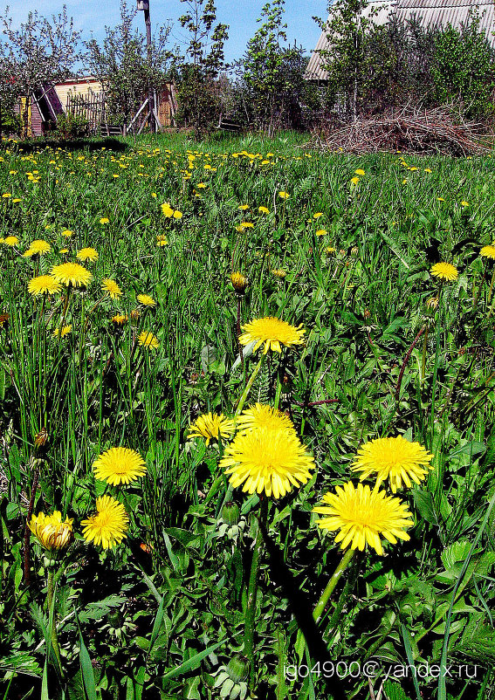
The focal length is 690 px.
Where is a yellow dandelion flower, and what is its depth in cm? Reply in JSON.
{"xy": [364, 517], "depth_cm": 32.4}
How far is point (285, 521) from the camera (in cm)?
36.0
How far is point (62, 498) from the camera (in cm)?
36.4
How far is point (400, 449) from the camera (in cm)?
33.8
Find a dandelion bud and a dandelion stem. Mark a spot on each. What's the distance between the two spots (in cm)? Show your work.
Dandelion bud: at (51, 530), depth ≈ 32.8 cm
Dandelion stem: at (253, 591), depth ≈ 33.0 cm
Difference across the image ≈ 10.0 cm
Depth difference = 33.0 − 32.8 = 0.2 cm
Total distance = √(difference across the image² + depth difference²) = √(10.0² + 0.2²) = 10.0 cm
